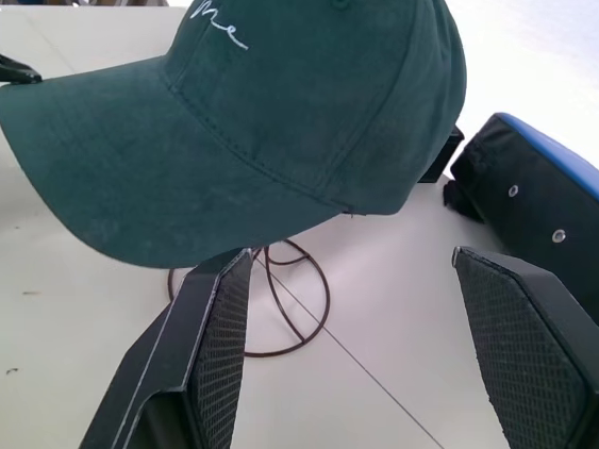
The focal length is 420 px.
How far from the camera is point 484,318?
0.088m

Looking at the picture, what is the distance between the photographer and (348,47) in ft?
0.640

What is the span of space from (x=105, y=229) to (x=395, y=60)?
6.08 inches

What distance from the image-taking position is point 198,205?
204 millimetres

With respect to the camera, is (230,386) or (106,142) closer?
(230,386)

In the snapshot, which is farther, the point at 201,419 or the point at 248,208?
the point at 248,208

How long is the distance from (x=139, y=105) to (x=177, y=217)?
6.5 cm

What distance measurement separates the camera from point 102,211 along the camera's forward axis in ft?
0.636

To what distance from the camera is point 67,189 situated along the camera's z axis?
0.633 ft

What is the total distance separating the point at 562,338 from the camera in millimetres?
64

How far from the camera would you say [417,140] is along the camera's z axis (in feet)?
0.746

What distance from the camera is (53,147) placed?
0.659ft

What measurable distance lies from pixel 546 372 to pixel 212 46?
19.8 cm

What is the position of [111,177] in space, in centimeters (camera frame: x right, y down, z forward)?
(-9.0, -2.3, 20.0)

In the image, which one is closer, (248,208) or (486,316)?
(486,316)

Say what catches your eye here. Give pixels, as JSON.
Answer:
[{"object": "stand", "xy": [278, 297]}]

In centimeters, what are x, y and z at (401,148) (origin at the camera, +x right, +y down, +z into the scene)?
(5.4, -4.0, 22.4)
